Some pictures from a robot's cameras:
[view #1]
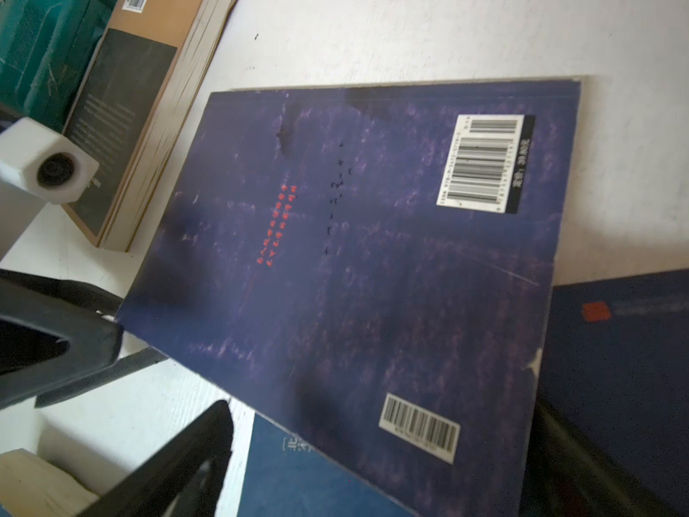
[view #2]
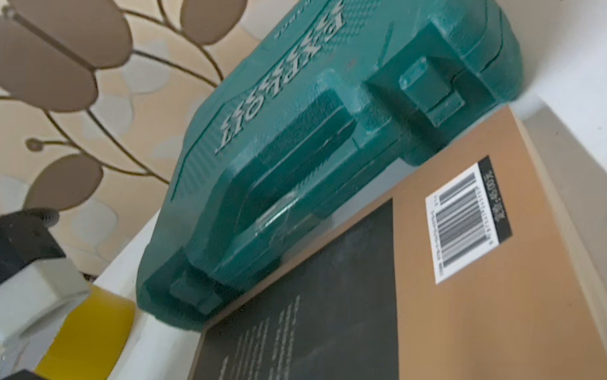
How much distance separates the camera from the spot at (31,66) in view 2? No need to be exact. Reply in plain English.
The depth of the spot at (31,66) in view 2 is 0.53 m.

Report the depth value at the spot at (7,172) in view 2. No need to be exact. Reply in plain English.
The spot at (7,172) in view 2 is at a depth of 0.61 m.

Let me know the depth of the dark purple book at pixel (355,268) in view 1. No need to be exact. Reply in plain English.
The range from the camera to the dark purple book at pixel (355,268) in view 1 is 0.12 m.

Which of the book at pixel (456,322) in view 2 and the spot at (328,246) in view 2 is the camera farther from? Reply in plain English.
Of the book at pixel (456,322) in view 2 and the spot at (328,246) in view 2, the one sitting further away is the spot at (328,246) in view 2.

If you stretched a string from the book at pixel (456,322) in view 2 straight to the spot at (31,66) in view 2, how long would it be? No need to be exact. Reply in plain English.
A string stretched from the book at pixel (456,322) in view 2 to the spot at (31,66) in view 2 would measure 0.55 m.

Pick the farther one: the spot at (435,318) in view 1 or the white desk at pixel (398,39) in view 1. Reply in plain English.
Of the spot at (435,318) in view 1 and the white desk at pixel (398,39) in view 1, the camera is farther from the white desk at pixel (398,39) in view 1.

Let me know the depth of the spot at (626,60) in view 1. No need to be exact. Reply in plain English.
From the lens, the spot at (626,60) in view 1 is about 0.10 m away.

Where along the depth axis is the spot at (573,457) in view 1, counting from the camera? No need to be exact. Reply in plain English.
The estimated depth of the spot at (573,457) in view 1 from the camera is 0.07 m.

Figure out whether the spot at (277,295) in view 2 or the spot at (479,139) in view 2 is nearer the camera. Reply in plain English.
Of the spot at (479,139) in view 2 and the spot at (277,295) in view 2, the lower depth value goes to the spot at (479,139) in view 2.

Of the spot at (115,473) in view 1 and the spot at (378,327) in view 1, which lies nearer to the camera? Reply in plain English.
Weighing the spot at (115,473) in view 1 against the spot at (378,327) in view 1 for camera distance, the nearer is the spot at (378,327) in view 1.

